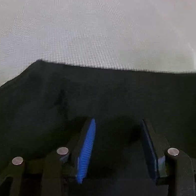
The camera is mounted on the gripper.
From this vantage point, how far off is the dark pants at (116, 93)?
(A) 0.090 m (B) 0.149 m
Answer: B
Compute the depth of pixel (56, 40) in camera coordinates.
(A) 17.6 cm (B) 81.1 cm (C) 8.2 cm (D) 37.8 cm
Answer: A
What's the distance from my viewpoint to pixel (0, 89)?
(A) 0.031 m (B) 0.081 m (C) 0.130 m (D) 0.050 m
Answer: C
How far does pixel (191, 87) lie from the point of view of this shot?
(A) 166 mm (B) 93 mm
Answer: A
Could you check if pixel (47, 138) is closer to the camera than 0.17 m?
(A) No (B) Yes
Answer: B
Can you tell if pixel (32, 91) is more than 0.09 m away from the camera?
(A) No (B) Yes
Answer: B
